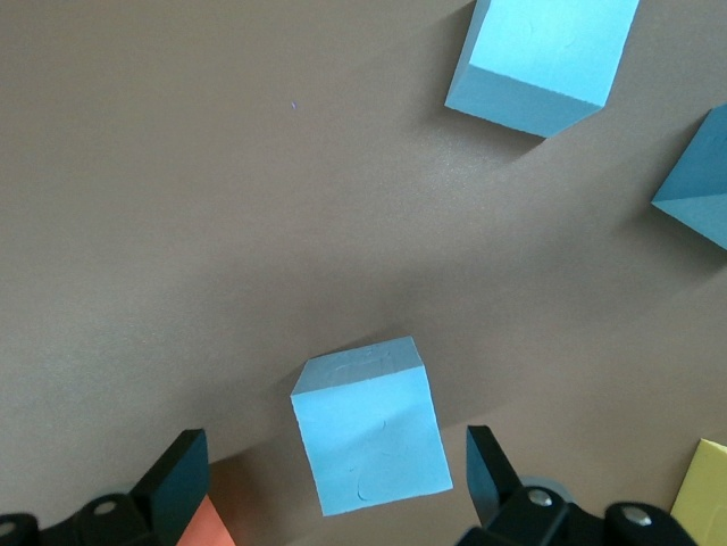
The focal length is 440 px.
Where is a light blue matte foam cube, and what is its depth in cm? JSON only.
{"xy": [361, 400], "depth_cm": 19.5}
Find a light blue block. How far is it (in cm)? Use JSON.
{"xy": [693, 193], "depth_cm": 21.4}
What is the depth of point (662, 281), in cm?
24.8
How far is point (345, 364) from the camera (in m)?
0.227
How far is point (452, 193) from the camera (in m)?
0.245
